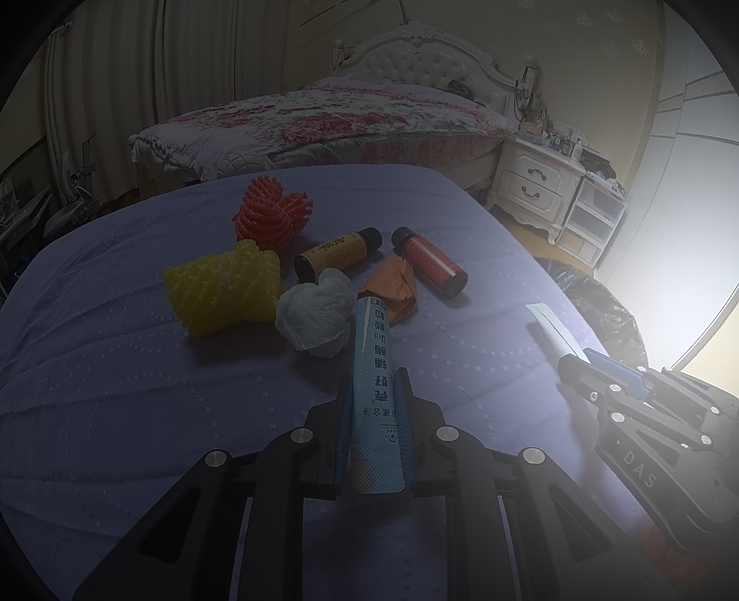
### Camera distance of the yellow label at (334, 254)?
Maybe 19.3 cm.

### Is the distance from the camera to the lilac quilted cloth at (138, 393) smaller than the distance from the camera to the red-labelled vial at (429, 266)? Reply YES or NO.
YES.

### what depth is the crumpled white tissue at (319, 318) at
Around 13.5 cm.

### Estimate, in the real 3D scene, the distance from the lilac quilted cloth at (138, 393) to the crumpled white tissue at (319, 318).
Straight line: 12.7 cm.

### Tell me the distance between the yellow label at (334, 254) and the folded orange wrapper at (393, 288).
About 4.9 cm.

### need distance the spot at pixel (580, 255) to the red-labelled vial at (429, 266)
It's about 186.2 cm.

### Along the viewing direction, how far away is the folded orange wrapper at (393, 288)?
Around 17.9 cm.

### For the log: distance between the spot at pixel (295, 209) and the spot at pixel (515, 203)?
Roughly 176.9 cm.

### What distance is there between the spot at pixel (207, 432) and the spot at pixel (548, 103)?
Close to 232.2 cm.

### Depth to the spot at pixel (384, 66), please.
Around 175.7 cm.

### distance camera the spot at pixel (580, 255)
147.2 cm or so.

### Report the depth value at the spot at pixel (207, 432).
11.9 cm or so.

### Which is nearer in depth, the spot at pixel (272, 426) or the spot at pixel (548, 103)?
The spot at pixel (272, 426) is in front.

